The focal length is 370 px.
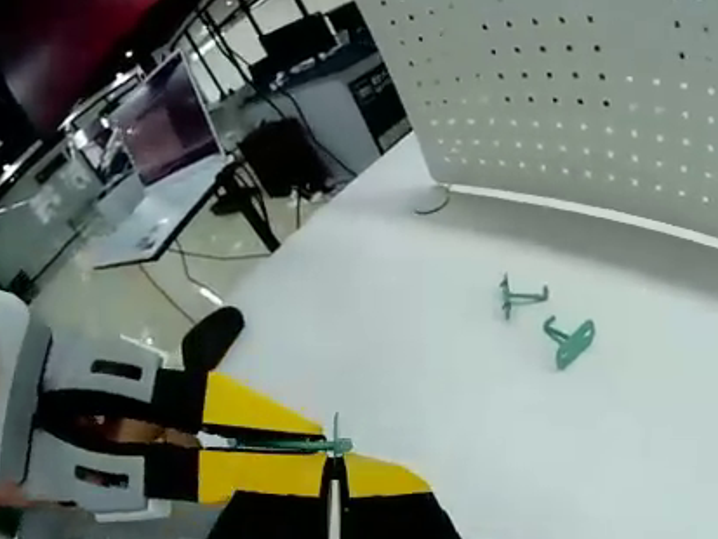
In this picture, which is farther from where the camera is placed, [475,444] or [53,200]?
[53,200]

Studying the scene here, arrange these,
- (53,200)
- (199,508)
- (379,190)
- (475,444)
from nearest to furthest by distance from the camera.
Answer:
(475,444)
(199,508)
(379,190)
(53,200)

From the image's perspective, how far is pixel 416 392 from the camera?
27.9 centimetres

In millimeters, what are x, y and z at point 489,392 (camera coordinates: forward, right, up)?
(253, 99, -90)

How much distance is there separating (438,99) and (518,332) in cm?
26.4

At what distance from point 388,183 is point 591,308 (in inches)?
14.55

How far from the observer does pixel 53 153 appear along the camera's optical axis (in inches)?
162.42

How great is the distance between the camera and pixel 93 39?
0.411 m

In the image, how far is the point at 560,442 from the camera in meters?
0.200

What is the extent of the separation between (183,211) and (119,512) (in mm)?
556

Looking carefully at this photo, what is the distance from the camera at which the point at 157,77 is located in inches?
22.70

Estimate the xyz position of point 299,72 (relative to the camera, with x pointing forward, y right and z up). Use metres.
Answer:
(2.582, -0.442, 1.566)

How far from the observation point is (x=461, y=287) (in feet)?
1.125

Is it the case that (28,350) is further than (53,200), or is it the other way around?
(53,200)

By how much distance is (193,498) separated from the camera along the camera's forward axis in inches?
3.97

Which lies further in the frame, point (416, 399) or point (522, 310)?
point (522, 310)

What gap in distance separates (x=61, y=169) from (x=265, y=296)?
242.99 inches

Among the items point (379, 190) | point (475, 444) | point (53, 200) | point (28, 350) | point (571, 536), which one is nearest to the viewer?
point (28, 350)

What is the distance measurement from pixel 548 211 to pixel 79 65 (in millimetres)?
787

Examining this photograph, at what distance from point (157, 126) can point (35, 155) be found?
5.888m

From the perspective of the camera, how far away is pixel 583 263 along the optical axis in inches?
11.77

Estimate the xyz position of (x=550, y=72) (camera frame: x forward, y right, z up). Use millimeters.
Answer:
(264, 174, 178)

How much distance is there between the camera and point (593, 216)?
0.333 meters
